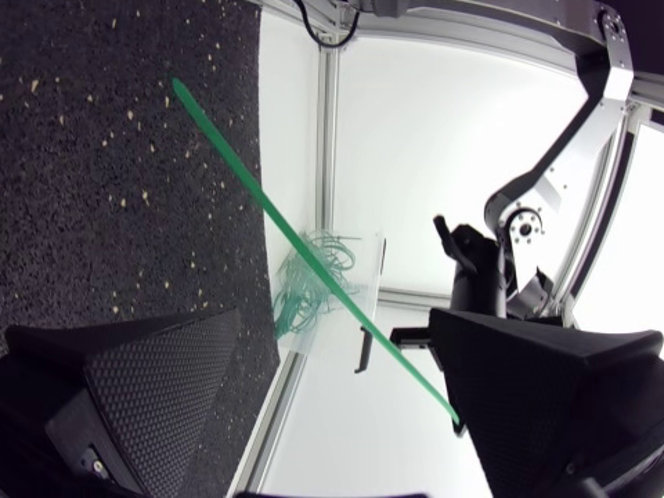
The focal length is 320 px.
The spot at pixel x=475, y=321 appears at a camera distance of 0.075 m.
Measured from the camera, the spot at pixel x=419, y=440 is 0.557 m away.
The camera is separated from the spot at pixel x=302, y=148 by 0.600 m.
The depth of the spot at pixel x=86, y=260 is 0.143 m.
